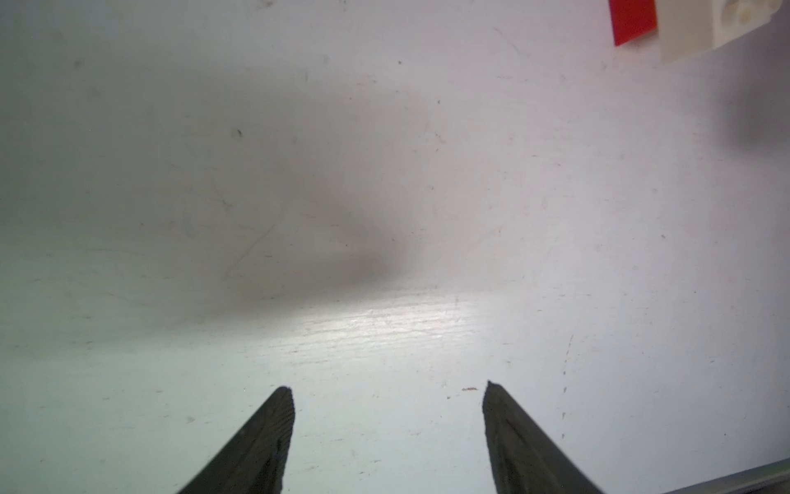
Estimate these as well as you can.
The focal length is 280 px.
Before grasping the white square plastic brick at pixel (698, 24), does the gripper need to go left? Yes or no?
No

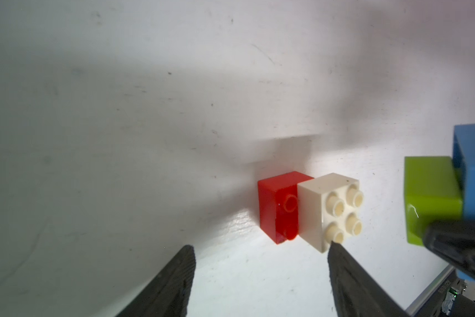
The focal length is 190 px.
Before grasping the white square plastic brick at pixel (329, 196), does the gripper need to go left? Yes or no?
No

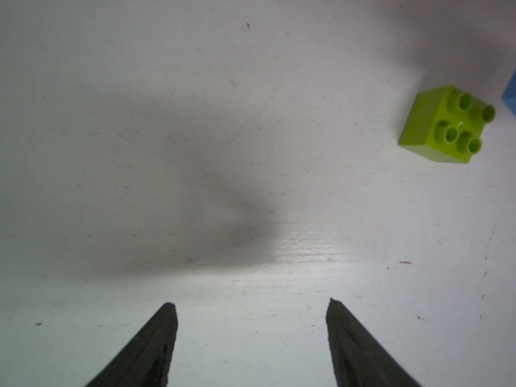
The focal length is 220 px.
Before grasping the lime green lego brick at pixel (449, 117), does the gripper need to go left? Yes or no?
No

